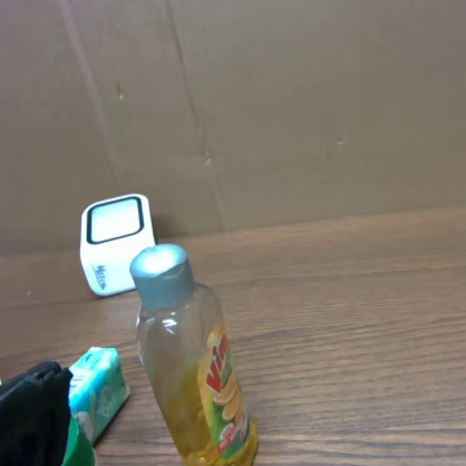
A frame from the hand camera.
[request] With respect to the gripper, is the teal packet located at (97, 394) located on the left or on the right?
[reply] left
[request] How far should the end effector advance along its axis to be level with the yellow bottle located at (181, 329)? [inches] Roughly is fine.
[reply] 4
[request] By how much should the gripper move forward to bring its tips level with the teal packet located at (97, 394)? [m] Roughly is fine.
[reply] 0.17
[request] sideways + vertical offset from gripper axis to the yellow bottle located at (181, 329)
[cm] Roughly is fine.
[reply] left by 6 and down by 7
